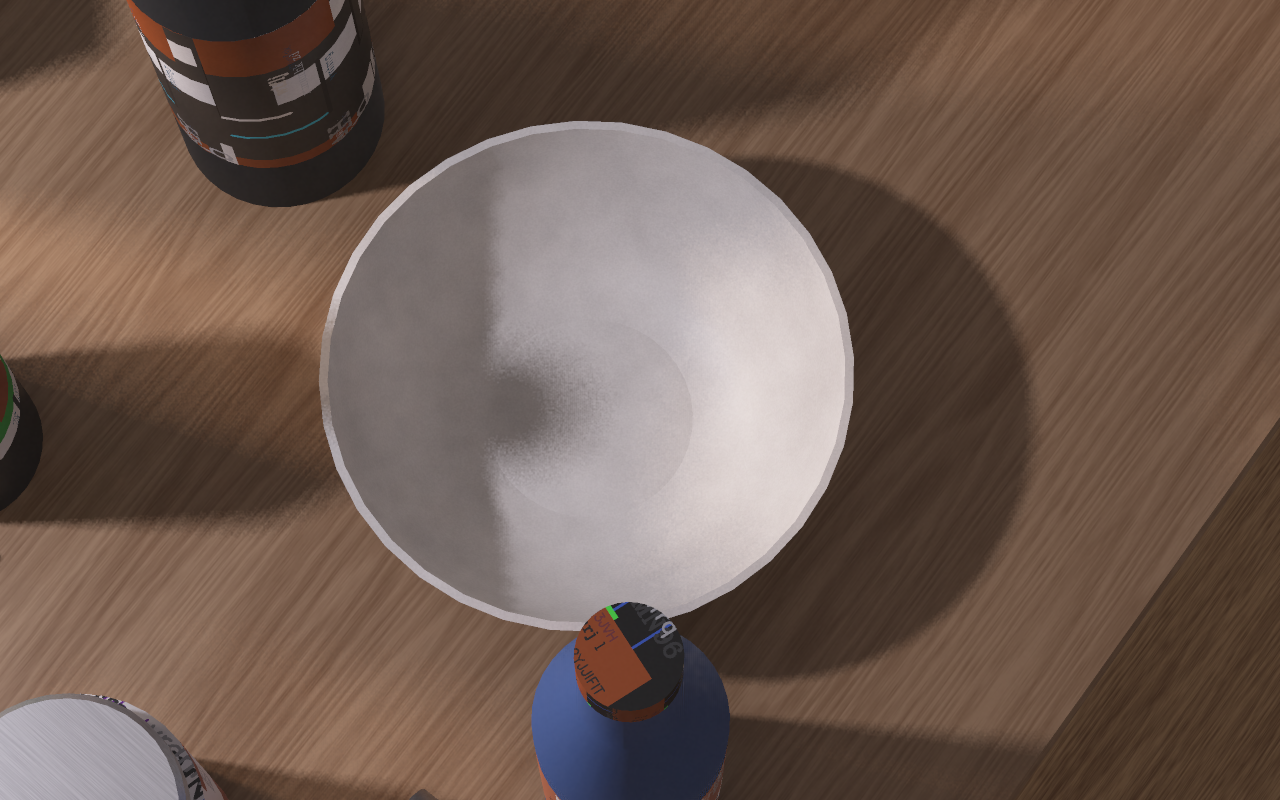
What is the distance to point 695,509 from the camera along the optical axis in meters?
1.020

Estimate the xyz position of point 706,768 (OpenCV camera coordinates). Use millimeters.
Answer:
(20, 110, 857)

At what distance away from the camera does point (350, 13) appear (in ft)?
3.160

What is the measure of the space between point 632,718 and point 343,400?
24.5 cm

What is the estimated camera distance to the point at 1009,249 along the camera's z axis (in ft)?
3.469

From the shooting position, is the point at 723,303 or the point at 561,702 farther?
the point at 723,303

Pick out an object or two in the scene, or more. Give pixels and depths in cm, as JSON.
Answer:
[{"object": "bottle", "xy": [630, 713], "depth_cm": 77.8}]

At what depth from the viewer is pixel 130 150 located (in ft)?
3.508

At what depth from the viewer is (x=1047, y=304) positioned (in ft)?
3.449

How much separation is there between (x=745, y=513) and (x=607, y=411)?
67 millimetres

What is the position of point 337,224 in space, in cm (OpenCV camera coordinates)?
(-11.2, -6.5, 106.1)

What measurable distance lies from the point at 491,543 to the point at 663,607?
2.96 inches

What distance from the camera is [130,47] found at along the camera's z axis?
1.081 metres

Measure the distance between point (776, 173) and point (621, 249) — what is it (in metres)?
0.069

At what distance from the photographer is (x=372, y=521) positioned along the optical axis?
0.964 meters

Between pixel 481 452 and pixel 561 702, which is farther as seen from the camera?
pixel 481 452

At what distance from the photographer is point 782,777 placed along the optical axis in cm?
100.1

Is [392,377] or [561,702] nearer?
[561,702]
